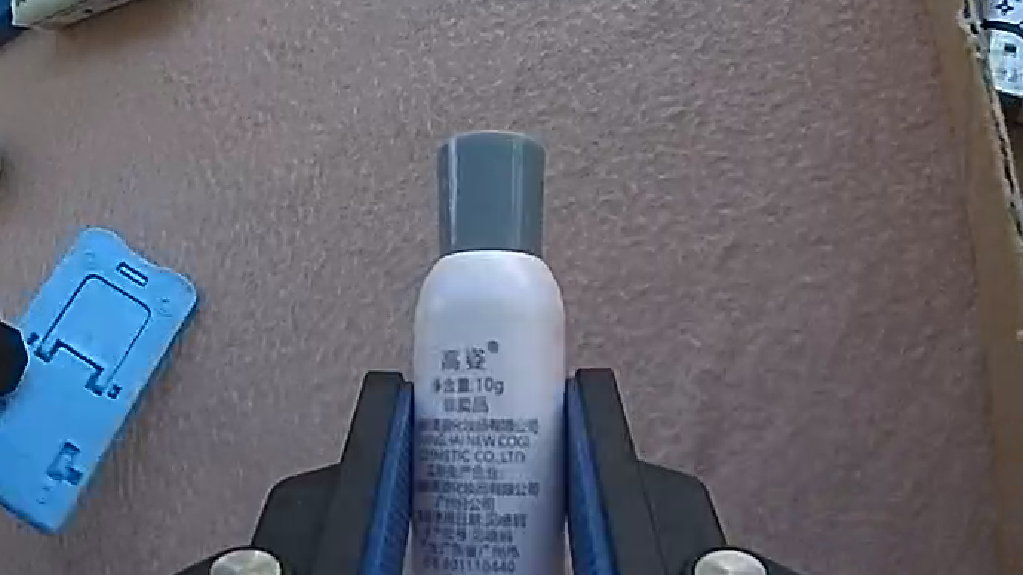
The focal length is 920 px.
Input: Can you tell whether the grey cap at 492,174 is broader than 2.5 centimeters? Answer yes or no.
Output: no
